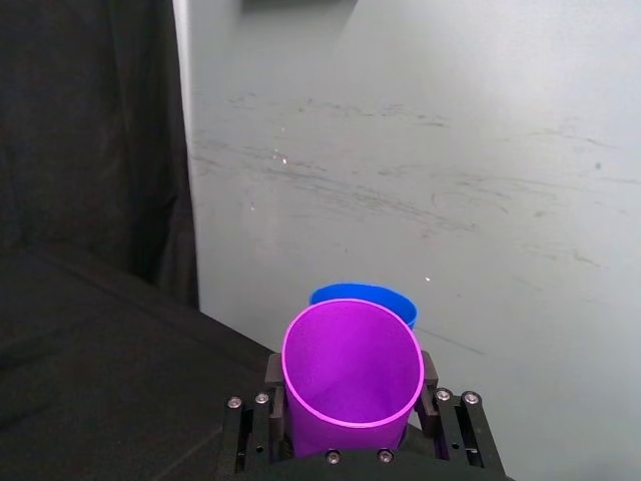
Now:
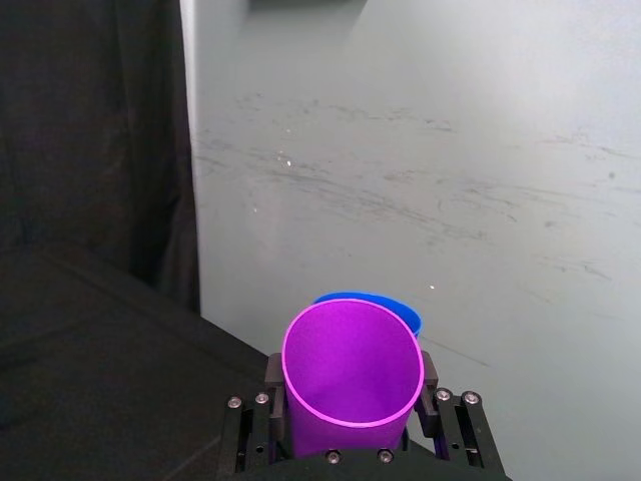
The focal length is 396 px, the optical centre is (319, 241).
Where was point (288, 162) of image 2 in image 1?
[284, 160]
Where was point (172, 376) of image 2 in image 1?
[176, 369]
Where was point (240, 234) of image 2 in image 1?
[238, 233]
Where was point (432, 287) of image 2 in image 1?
[427, 279]
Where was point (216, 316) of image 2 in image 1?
[215, 310]
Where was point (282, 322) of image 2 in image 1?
[281, 318]
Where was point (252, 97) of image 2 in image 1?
[247, 97]
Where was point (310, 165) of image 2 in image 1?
[306, 163]
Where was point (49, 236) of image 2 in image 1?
[49, 238]
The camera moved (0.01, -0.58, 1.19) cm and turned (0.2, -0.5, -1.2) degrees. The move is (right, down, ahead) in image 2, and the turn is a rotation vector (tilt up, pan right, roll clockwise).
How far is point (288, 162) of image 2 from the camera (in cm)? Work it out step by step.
Match in image 1: (284, 160)
Lens distortion: small
With the camera's turn undone = (284, 160) rotated by (-0.2, 0.5, 1.2) degrees = (289, 161)
Parallax in x = 289 − 288 = 1 px, too small to triangulate
Estimated depth ≈ 75.6 cm
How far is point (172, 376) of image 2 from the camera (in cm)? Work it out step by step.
Match in image 1: (176, 369)
Lens distortion: small
With the camera's turn undone = (176, 369) rotated by (-0.2, 0.5, 1.2) degrees = (177, 367)
Parallax in y = 367 − 376 = -9 px, too small to triangulate
Estimated depth ≈ 42.2 cm
